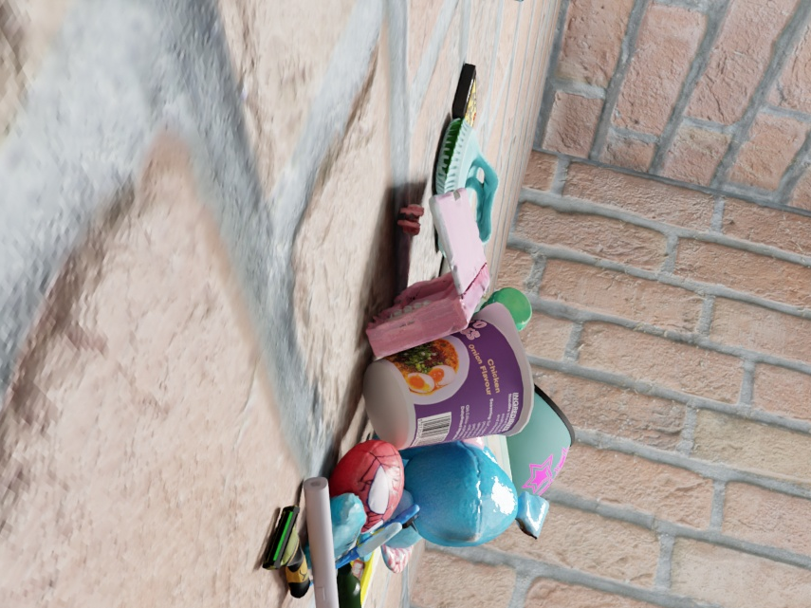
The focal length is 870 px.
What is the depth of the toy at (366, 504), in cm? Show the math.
Edges: (382, 441), (336, 559)
Actual size parallel to the image plane ≈ 10.8 cm
Size in pixels = √((382 - 336)² + (559 - 441)²) = 127 px
Distance = focal length × actual size / size in pixels = 870 × 10.8 / 127 = 74.0 cm
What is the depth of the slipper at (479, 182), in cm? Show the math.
Edges: (454, 118), (483, 242)
Actual size parallel to the image plane ≈ 15.3 cm
Size in pixels = √((483 - 454)² + (242 - 118)²) = 127 px
Distance = focal length × actual size / size in pixels = 870 × 15.3 / 127 = 104.8 cm
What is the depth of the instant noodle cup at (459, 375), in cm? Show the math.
Edges: (368, 420), (529, 362)
Actual size parallel to the image plane ≈ 15.8 cm
Size in pixels = √((529 - 368)² + (420 - 362)²) = 171 px
Distance = focal length × actual size / size in pixels = 870 × 15.8 / 171 = 80.4 cm
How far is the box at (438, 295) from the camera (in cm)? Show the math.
Edges: (464, 188), (379, 359)
Actual size parallel to the image plane ≈ 18.0 cm
Size in pixels = √((464 - 379)² + (359 - 188)²) = 191 px
Distance = focal length × actual size / size in pixels = 870 × 18.0 / 191 = 82.0 cm
